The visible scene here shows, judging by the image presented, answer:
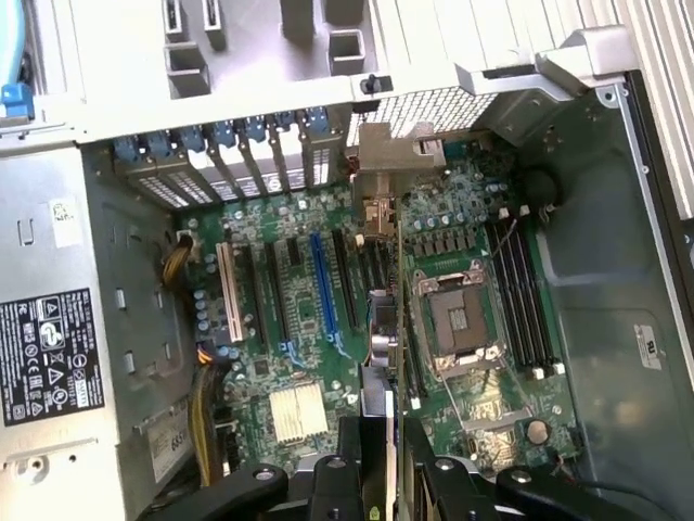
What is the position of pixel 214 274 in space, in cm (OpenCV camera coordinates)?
(-11.7, 0.8, 37.9)

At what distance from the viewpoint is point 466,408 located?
379mm

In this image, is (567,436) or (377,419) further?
(567,436)

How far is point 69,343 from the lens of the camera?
0.225m

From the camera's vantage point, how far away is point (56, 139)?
0.761ft

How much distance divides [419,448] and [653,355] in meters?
0.250

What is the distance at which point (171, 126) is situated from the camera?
0.237 m

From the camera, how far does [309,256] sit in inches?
15.26

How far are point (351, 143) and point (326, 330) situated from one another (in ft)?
0.528

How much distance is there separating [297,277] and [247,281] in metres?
0.045

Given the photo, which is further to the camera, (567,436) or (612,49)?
(567,436)

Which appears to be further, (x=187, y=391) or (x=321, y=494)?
(x=187, y=391)

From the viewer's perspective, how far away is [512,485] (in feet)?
0.315

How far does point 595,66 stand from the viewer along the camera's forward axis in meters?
0.263

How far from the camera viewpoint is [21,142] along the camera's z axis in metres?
0.230

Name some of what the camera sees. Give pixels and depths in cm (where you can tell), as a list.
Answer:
- gpu (378, 326)
- socket (460, 320): 39.0 cm
- power supply (49, 326): 22.5 cm

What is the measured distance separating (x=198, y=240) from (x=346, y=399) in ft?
0.633

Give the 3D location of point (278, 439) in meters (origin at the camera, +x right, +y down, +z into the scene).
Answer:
(-0.058, 0.148, 0.362)
